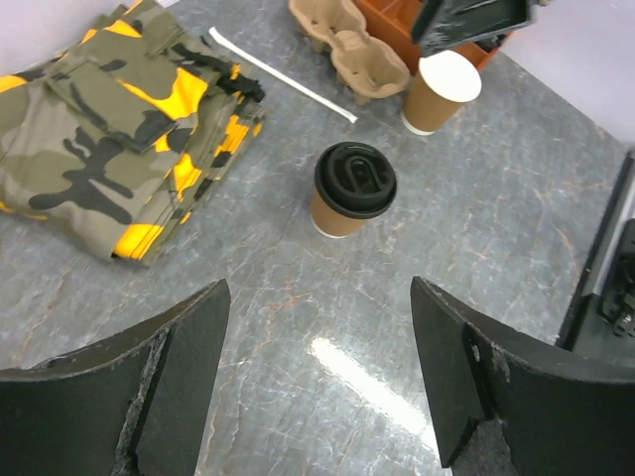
<question>What's the depth of the point at (606, 370) in this frame?
(A) 67 mm
(B) 147 mm
(C) 31 mm
(D) 323 mm</question>
<answer>A</answer>
<question>i need the depth for the point at (103, 292)
(A) 103 mm
(B) 200 mm
(C) 387 mm</question>
<answer>C</answer>
<question>How far from the point at (83, 328) is the point at (384, 147)?
(A) 248 mm
(B) 425 mm</question>
<answer>B</answer>
<question>Tell me how far into the scene the point at (83, 328) sits, measured from the camera.
(A) 177 mm
(B) 370 mm
(C) 256 mm</question>
<answer>B</answer>
<question>Distance of the point at (310, 43) from the lens?
(A) 380 mm
(B) 595 mm</question>
<answer>B</answer>
